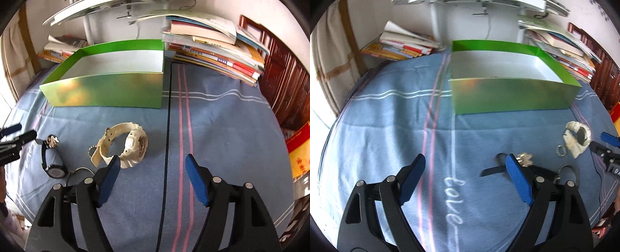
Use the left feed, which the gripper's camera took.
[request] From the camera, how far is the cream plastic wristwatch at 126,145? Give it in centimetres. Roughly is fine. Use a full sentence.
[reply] Looking through the camera, the cream plastic wristwatch at 126,145 is about 13 centimetres away.
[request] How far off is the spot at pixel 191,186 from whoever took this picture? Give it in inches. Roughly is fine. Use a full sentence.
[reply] Relative to the camera, the spot at pixel 191,186 sits at a depth of 5 inches.
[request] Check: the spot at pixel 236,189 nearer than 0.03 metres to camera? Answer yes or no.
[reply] no
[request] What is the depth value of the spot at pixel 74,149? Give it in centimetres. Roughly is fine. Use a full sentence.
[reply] The depth of the spot at pixel 74,149 is 16 centimetres.
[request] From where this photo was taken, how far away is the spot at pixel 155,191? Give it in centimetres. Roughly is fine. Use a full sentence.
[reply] From the viewpoint of this photo, the spot at pixel 155,191 is 13 centimetres away.
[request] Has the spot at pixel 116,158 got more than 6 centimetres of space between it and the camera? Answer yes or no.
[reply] yes
